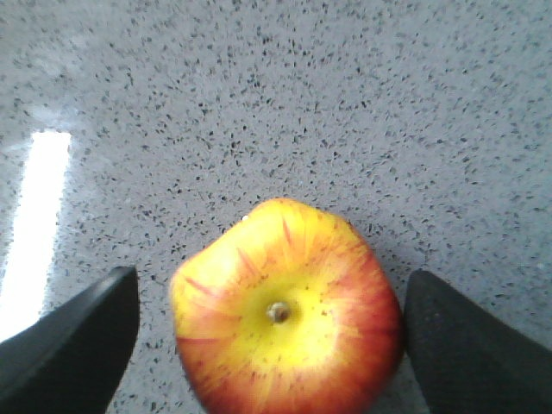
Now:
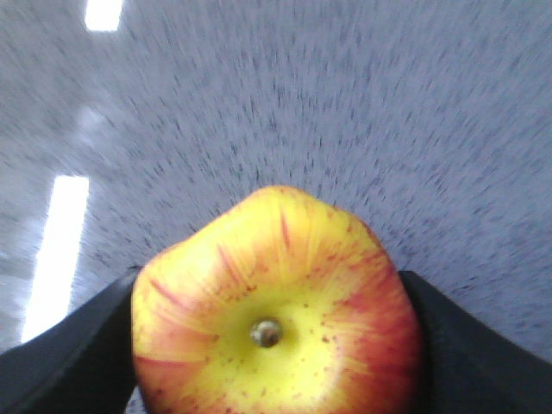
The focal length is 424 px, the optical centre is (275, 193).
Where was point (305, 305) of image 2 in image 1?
moved
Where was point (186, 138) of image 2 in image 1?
[136, 85]
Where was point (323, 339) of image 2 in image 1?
moved
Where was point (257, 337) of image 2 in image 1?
moved
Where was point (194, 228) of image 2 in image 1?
[143, 208]
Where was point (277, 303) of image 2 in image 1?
moved
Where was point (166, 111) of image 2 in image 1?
[110, 47]
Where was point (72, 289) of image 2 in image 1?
out of view
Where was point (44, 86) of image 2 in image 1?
out of view
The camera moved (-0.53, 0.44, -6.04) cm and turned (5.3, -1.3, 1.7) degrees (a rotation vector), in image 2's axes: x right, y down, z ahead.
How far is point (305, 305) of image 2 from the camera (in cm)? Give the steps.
Same point in image 1: it moved, so can't triangulate
Estimated depth ≈ 8.8 cm
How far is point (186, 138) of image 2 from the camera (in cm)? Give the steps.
Same point in image 1: (136, 85)
Lens distortion: small
Corrected for the turn = (136, 85) rotated by (-5.3, 1.3, -1.7) degrees = (147, 130)
Disparity in x = 147 - 186 = -39 px
Pixels from centre = 147 - 275 = -128 px
Depth = (focal length · move right - pixels from centre · move ahead) / disparity = (424 · (-0.53) - (-128) · (-6.04)) / (-39) = (-224.72 - 773.12) / (-39) = -997.84 / (-39) = 25.6 cm
